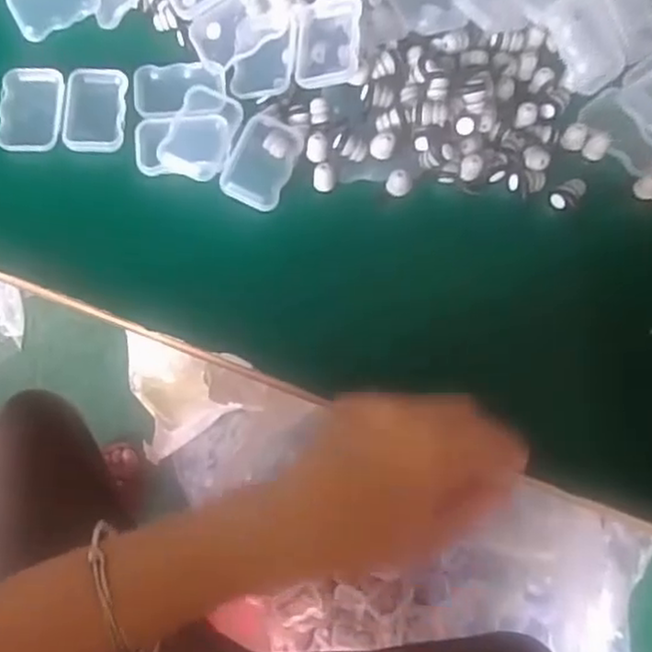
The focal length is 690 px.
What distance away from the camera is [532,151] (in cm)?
43.6

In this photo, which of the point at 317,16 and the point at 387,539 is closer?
the point at 387,539

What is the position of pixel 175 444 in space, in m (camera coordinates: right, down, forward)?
(-0.225, 0.176, 0.990)

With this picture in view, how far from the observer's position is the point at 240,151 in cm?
41.0

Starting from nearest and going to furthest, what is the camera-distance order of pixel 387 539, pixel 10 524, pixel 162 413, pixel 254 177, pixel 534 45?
pixel 387 539, pixel 254 177, pixel 534 45, pixel 10 524, pixel 162 413

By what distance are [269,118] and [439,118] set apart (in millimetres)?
98

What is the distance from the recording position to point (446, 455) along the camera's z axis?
0.30 m

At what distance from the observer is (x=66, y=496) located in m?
0.55

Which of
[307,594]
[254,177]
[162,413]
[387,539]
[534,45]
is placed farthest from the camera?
[162,413]

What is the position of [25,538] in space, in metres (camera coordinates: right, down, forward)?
(-0.242, 0.171, 0.515)

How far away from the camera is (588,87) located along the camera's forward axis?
448mm

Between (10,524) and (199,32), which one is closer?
(199,32)

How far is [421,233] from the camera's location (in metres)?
0.44

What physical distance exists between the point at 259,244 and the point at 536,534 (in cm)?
65.4

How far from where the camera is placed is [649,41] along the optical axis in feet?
1.56

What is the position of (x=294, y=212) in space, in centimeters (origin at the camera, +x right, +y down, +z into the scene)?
(-2.1, -6.7, 41.7)

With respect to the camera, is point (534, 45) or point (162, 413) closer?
point (534, 45)

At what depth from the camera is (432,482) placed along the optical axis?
29.5cm

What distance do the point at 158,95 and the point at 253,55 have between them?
64 millimetres

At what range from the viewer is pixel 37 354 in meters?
1.09

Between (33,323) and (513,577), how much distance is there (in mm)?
807

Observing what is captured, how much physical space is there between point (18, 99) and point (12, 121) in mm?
15

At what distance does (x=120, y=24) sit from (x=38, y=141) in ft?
0.33
